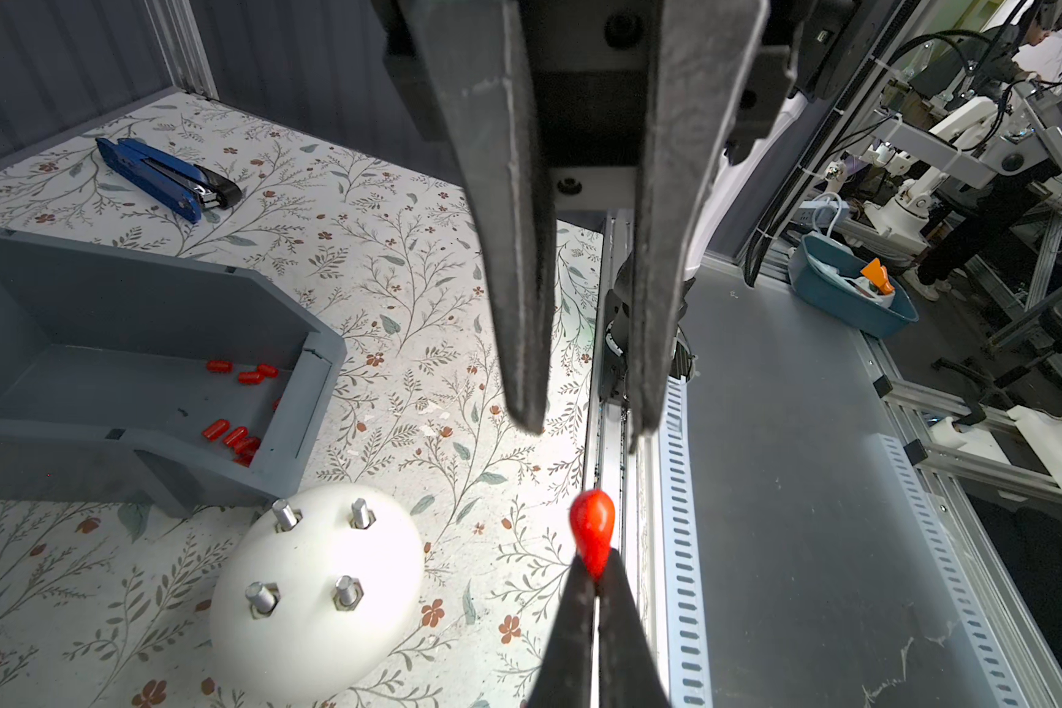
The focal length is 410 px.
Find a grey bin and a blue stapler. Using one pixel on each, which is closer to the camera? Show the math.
Grey bin: at (159, 304), depth ≈ 35.2 cm
Blue stapler: at (168, 179), depth ≈ 49.3 cm
Compare the depths: 35.2 < 49.3
Answer: grey bin
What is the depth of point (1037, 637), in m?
0.491
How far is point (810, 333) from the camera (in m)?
0.760
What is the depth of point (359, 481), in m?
0.379
